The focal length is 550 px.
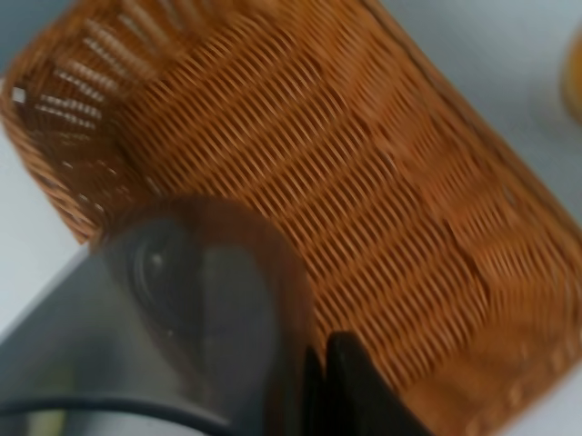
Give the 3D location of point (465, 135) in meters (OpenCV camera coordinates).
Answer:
(0.082, -0.041, 0.267)

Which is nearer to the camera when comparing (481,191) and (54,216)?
(481,191)

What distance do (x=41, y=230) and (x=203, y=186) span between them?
114 mm

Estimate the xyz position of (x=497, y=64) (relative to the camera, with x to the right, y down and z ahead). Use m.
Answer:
(0.125, -0.098, 0.345)

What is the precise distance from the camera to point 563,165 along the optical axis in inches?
12.95

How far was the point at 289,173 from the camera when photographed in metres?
0.32

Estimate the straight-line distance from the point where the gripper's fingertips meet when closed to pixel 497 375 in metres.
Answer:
0.17

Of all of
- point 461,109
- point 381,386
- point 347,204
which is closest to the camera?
point 381,386

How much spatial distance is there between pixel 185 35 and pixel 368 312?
7.86 inches

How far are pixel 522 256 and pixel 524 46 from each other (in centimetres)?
14.6

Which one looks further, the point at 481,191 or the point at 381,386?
the point at 481,191

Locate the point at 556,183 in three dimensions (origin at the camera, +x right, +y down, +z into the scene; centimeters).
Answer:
(15.3, -2.3, 32.9)

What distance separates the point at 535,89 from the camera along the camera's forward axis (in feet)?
1.12

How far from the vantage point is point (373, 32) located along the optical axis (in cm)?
28.0

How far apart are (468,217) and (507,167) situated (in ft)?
0.13

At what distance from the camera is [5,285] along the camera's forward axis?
35.2 cm

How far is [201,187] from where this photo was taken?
32.7cm

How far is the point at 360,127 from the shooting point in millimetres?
322

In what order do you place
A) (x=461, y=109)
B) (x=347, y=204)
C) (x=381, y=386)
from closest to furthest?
(x=381, y=386)
(x=461, y=109)
(x=347, y=204)

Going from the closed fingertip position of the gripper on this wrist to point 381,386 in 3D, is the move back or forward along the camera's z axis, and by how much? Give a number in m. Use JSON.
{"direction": "back", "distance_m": 0.028}

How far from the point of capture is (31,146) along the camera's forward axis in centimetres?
29.3

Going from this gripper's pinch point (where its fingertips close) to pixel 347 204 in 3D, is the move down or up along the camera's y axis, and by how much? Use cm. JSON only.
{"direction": "up", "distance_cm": 4.0}

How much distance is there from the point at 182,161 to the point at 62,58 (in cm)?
8.5

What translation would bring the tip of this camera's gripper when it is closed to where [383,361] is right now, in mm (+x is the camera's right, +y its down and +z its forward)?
(45, 47, 181)

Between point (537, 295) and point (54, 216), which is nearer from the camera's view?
point (537, 295)

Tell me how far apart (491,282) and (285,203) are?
0.402ft

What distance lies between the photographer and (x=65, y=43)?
0.30m
